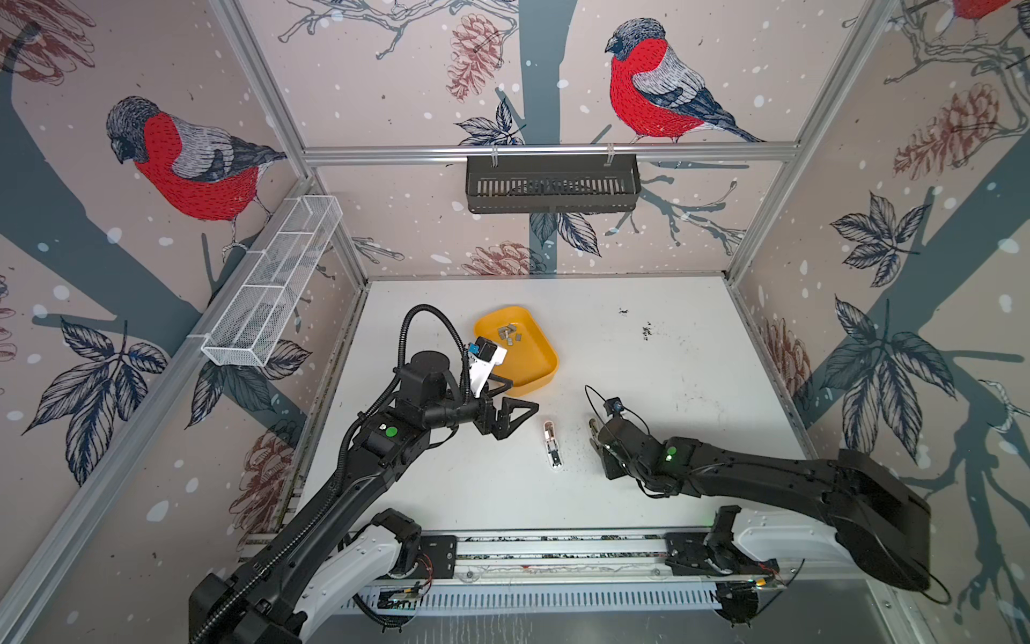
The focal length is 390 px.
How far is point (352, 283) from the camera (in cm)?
125.8
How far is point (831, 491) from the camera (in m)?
0.450
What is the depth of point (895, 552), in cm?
40.4
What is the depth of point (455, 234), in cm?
116.2
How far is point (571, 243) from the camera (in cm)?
120.3
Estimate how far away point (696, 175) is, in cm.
101.3
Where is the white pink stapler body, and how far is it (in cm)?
(553, 448), 86.7 cm
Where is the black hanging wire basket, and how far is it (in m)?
(608, 183), 0.953 m
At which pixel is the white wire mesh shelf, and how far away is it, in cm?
(242, 336), 70.7 cm
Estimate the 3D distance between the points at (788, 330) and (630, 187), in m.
0.552
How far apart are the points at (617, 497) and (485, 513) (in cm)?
28.0
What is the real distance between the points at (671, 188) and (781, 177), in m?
0.266
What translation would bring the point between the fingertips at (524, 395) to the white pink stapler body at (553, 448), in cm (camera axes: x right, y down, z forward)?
6.3, 15.4, 16.1
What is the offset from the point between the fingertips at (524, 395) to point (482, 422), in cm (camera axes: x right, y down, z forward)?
-6.8, 2.7, -7.7
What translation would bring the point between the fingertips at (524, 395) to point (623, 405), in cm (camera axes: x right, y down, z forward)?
19.8, 3.7, 7.5
